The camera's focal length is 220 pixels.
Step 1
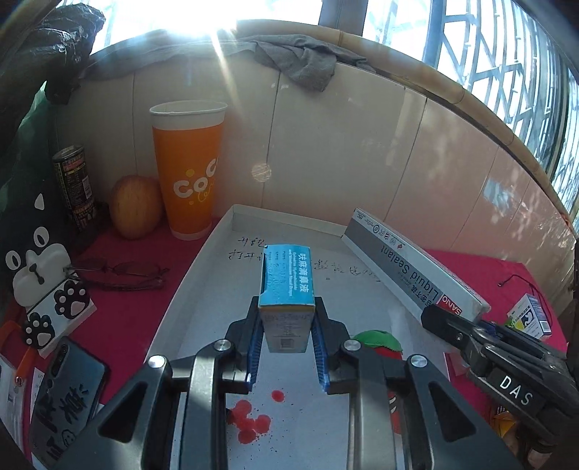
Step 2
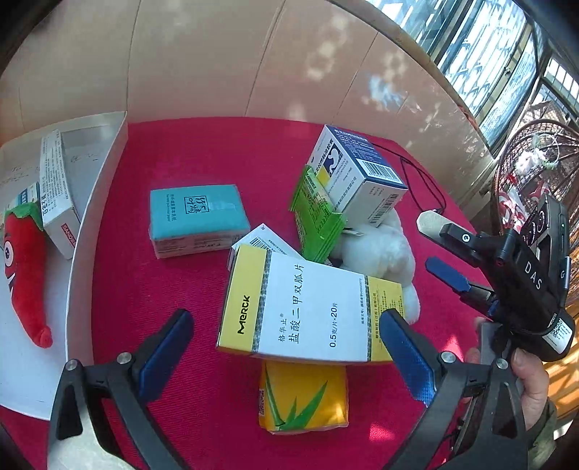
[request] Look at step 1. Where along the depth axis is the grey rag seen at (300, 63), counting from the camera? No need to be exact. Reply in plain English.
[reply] The grey rag seen at (300, 63) sits about 0.18 meters away.
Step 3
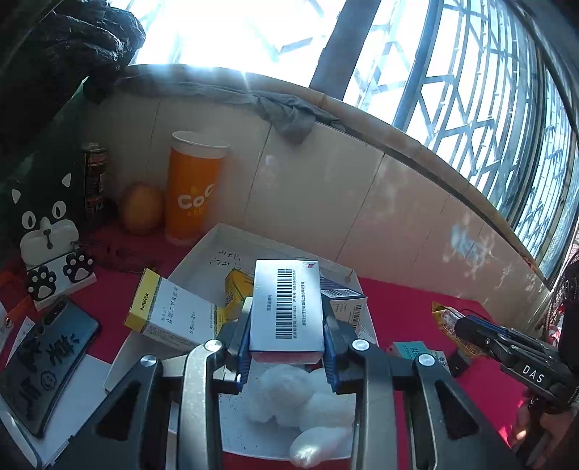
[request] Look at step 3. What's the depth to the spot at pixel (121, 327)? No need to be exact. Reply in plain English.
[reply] About 0.18 meters from the camera.
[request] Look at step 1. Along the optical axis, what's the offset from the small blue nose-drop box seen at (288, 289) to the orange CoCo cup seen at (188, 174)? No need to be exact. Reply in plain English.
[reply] Around 0.11 meters, I think.
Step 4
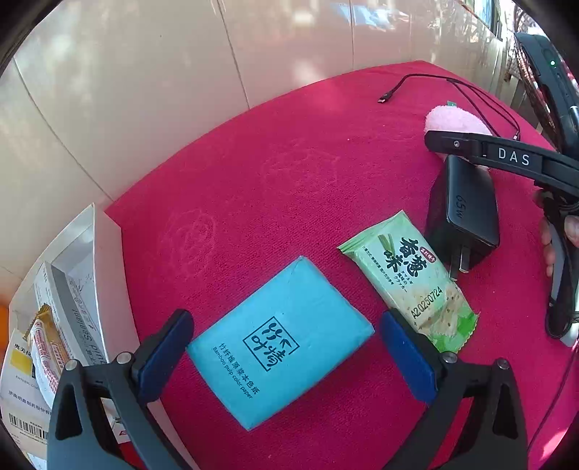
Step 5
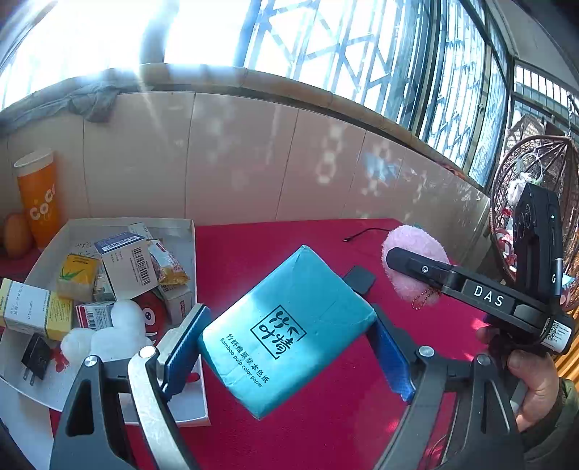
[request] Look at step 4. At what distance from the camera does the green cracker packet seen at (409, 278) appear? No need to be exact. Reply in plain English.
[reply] Somewhere near 0.11 meters.
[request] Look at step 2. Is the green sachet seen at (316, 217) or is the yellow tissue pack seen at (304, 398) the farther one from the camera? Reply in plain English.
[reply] I'd go with the green sachet.
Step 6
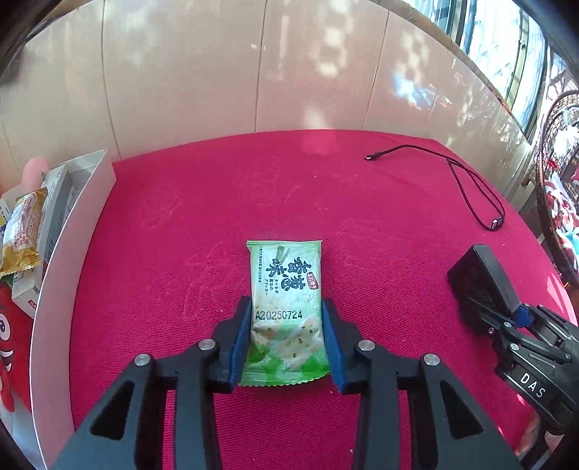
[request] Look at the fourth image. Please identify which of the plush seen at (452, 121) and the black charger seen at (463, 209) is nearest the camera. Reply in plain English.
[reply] That would be the black charger.
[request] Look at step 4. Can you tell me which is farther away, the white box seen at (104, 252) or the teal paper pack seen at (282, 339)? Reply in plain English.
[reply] The white box, I'd say.
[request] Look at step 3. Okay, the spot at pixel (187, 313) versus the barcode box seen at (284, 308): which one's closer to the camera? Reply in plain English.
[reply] The barcode box seen at (284, 308) is nearer the lens.
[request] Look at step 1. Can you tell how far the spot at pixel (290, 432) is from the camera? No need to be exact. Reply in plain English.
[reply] That's 0.13 meters.
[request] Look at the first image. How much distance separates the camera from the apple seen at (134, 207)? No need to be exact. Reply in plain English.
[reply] Looks like 0.22 meters.
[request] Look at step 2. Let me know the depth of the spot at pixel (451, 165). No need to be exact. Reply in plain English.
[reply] The spot at pixel (451, 165) sits about 0.90 meters away.
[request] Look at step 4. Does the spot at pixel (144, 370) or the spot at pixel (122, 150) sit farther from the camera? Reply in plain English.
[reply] The spot at pixel (122, 150) is the farther one.
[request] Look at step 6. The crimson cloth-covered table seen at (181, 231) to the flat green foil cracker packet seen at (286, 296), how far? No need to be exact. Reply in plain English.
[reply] Straight line: 0.10 meters.
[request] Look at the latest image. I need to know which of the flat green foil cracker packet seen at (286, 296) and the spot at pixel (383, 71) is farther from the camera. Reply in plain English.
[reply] My answer is the spot at pixel (383, 71).
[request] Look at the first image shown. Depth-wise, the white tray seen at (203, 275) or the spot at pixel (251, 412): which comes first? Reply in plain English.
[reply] The spot at pixel (251, 412).
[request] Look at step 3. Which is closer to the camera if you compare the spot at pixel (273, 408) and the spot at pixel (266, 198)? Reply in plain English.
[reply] The spot at pixel (273, 408).
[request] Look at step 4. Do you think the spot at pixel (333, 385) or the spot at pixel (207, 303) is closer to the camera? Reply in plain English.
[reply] The spot at pixel (333, 385), I think.
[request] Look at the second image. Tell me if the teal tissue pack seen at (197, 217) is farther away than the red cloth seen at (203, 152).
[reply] nope
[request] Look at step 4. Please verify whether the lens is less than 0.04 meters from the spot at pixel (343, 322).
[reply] nope
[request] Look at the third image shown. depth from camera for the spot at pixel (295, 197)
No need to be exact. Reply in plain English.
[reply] Estimated at 0.37 meters.
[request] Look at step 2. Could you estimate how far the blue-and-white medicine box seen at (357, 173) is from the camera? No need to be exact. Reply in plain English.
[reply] Looks like 0.14 meters.
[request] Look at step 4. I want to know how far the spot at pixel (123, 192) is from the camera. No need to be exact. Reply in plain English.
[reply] Its depth is about 0.20 meters.
